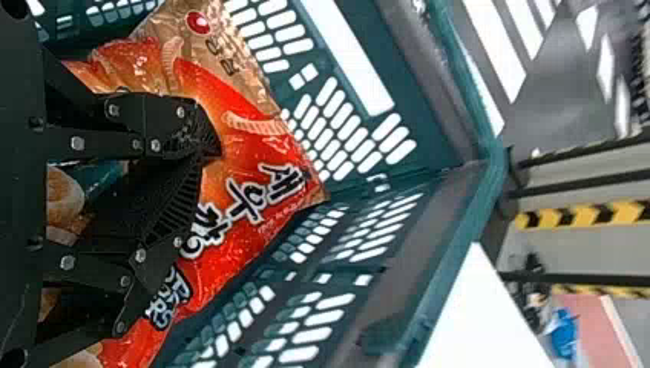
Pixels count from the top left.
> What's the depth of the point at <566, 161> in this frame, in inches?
100.0 inches
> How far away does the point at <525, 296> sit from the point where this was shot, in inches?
84.1 inches
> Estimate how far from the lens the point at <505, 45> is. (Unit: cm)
281.5 centimetres
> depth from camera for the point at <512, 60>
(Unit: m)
2.859 metres
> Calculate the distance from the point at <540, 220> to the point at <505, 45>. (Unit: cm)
156.2 centimetres
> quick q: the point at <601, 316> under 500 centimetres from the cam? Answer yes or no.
yes
